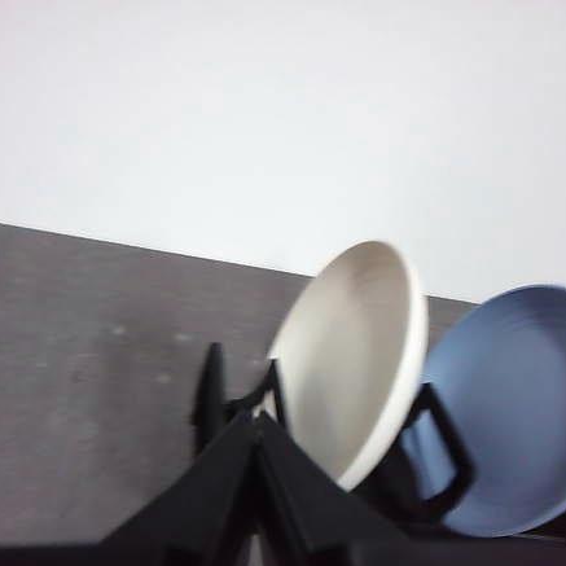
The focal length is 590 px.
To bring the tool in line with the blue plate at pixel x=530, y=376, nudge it right.
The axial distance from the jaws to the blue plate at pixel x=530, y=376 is 12.5 inches.
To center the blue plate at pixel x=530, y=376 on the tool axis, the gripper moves 8.6 inches to the right and 5.6 inches down.
